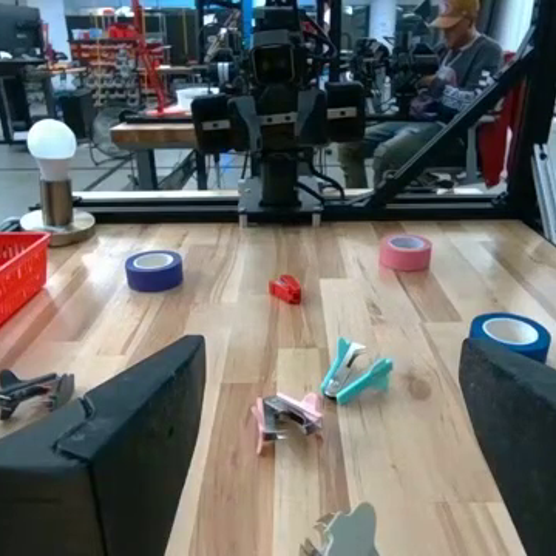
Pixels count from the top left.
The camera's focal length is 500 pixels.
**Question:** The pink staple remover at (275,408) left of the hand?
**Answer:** yes

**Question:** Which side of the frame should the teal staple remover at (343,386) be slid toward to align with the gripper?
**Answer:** left

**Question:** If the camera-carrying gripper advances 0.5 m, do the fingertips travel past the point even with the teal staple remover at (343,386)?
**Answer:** yes

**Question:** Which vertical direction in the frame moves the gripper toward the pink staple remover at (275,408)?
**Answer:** down

